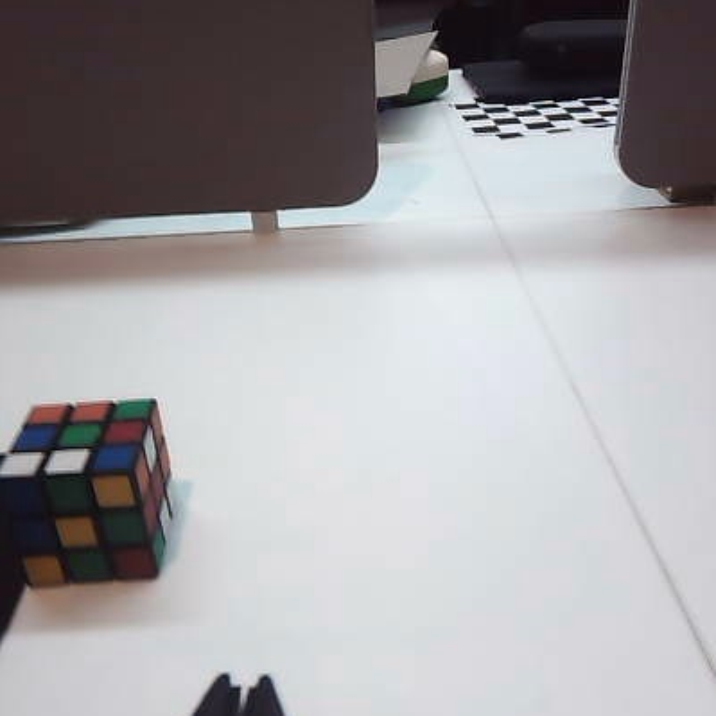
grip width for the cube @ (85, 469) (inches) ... 2.8
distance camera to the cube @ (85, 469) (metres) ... 0.325
